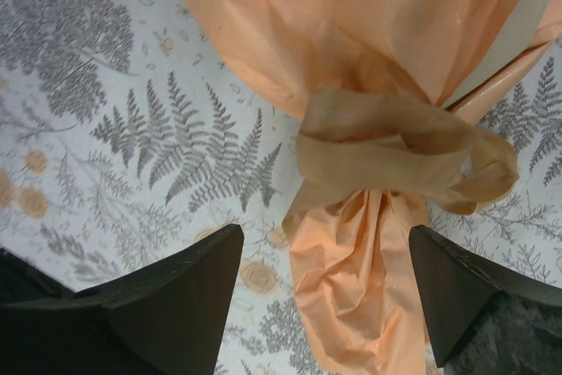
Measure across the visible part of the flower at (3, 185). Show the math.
Physical size ≈ 3.5 cm
Endpoints: (3, 169), (3, 207)
Size in pixels = 207 − 169 = 38 px
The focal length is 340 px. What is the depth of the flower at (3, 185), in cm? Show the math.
Depth = focal length × physical size / size in pixels = 340 × 3.5 / 38 = 31.3 cm
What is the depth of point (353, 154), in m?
0.154
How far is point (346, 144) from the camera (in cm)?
15.6
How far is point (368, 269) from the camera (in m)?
0.201
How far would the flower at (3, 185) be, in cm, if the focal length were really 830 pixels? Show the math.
Depth = focal length × physical size / size in pixels = 830 × 3.5 / 38 = 76.4 cm
